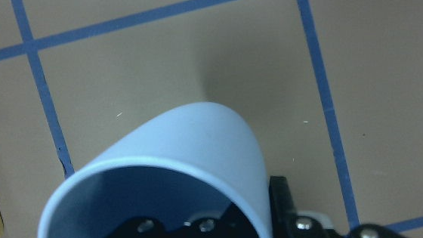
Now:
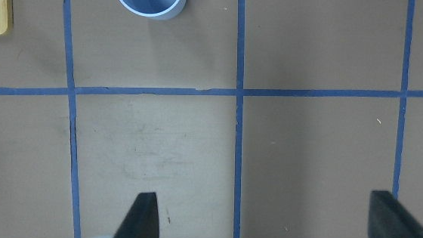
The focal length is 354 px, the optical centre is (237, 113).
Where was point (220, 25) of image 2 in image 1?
[302, 147]
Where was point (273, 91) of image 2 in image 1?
[406, 222]
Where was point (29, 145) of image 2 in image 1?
out of view
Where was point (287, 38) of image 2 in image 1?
[410, 140]
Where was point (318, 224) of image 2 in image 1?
out of view
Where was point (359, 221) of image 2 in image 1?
out of view
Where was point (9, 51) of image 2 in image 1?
out of view
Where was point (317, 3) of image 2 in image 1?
out of view
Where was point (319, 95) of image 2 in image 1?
out of view
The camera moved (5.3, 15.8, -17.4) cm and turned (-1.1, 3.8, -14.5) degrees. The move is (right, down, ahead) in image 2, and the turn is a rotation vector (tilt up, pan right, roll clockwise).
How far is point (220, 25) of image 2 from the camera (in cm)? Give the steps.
Same point in image 1: (302, 147)
Lens distortion: small
With the camera's turn undone = (302, 147) rotated by (1.1, -3.8, 14.5) degrees = (269, 152)
Disparity in y = 152 − 25 = 127 px
Pixels from centre = 152 − 113 = 39 px
Depth = (focal length × move down − pixels from centre × move ahead) / disparity = (354 × 15.8 − 39 × (-17.4)) / 127 = (5593.2 − (-678.6)) / 127 = 6271.8 / 127 = 49.4 cm
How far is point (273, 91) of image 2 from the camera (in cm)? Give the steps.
Same point in image 1: (406, 222)
Lens distortion: small
With the camera's turn undone = (406, 222) rotated by (1.1, -3.8, 14.5) degrees = (347, 247)
Disparity in y = 247 − 91 = 156 px
Pixels from centre = 247 − 113 = 134 px
Depth = (focal length × move down − pixels from centre × move ahead) / disparity = (354 × 15.8 − 134 × (-17.4)) / 156 = (5593.2 − (-2331.6)) / 156 = 7924.8 / 156 = 50.8 cm
